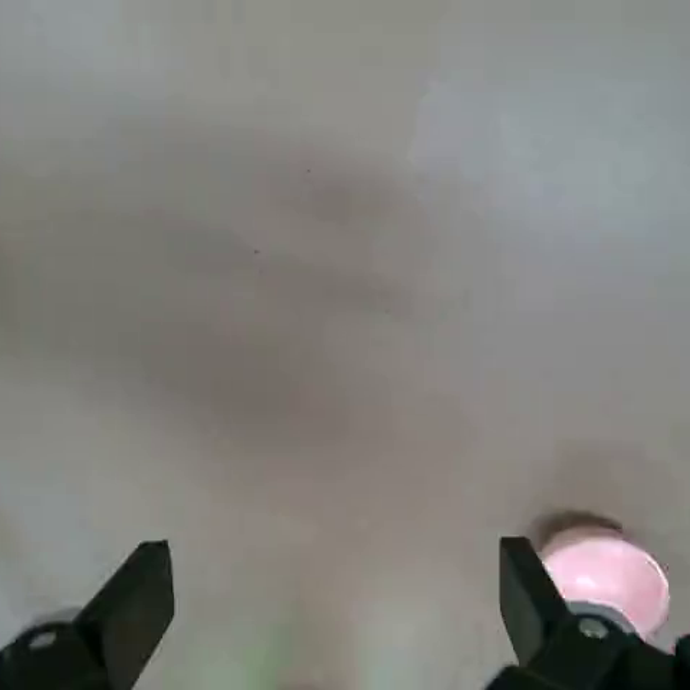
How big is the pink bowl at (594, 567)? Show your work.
True size ≈ 11.8 cm
Edge pixels: (548, 544), (668, 603)
Size in pixels = √((668 - 548)² + (603 - 544)²) = 134 px
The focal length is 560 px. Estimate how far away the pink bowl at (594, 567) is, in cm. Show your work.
Distance = focal length · true size / size in pixels = 560 · 11.8 / 134 = 49.3 cm
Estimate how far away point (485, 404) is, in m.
0.533
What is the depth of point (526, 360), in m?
0.514
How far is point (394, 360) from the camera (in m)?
0.531
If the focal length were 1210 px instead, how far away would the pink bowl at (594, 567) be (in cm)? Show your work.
Distance = focal length · true size / size in pixels = 1210 · 11.8 / 134 = 106.6 cm
